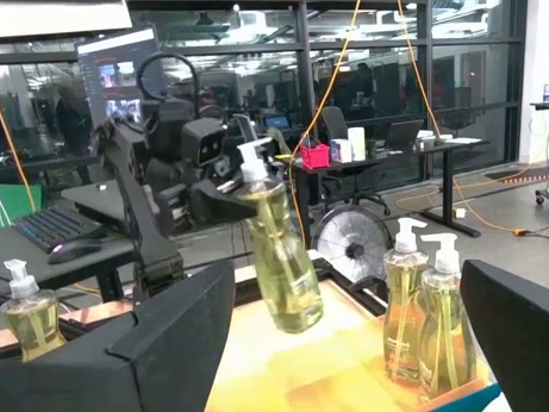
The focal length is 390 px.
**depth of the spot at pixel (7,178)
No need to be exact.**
Approximately 12 feet

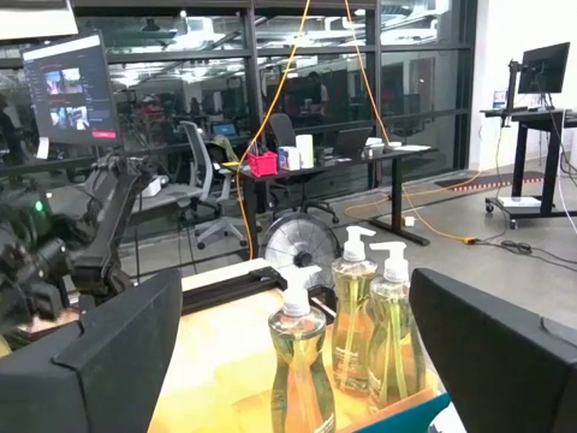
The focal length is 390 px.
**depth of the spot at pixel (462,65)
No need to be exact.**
Approximately 17 feet

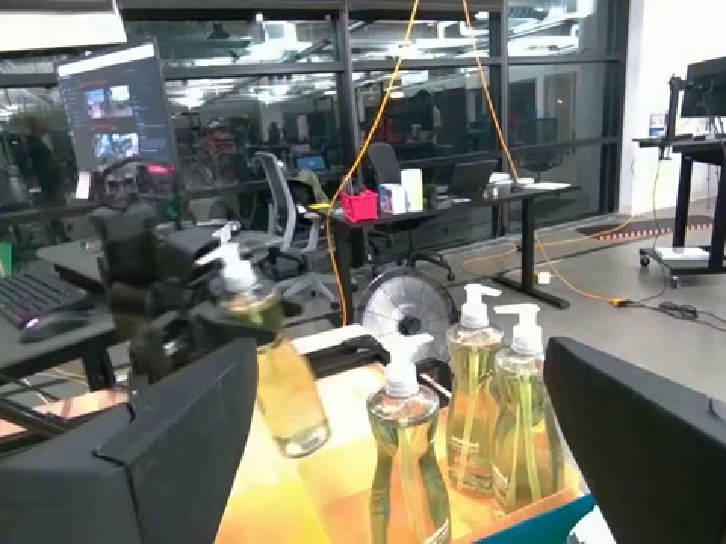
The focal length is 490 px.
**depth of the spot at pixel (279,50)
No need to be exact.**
Approximately 12 feet

